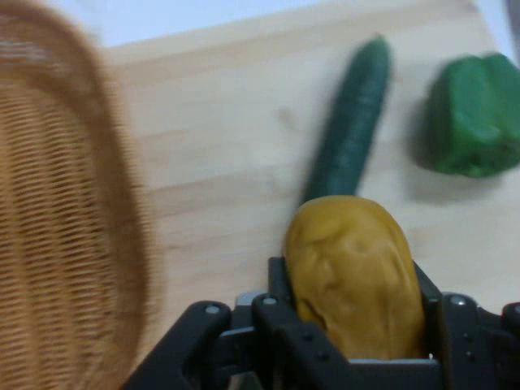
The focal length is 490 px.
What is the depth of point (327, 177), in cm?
34.5
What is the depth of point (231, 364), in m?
0.128
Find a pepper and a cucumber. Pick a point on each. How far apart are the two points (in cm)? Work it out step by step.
Pepper: at (474, 117), depth ≈ 32.7 cm
Cucumber: at (344, 150), depth ≈ 35.0 cm
Difference in the image plane ≈ 8.4 cm
Depth difference = 35.0 − 32.7 = 2.3 cm
Distance = √(difference in the image plane² + depth difference²) = √(8.4² + 2.3²) = 8.7 cm
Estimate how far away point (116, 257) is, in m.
0.352
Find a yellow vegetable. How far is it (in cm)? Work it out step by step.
Position in the image: (351, 270)
Edge pixels: (294, 295), (413, 267)
Size in the image = √((413 − 294)² + (295 − 267)²) = 122 px
True size ≈ 3.7 cm
Depth = focal length × true size / size in the image = 490 × 3.7 / 122 = 14.9 cm
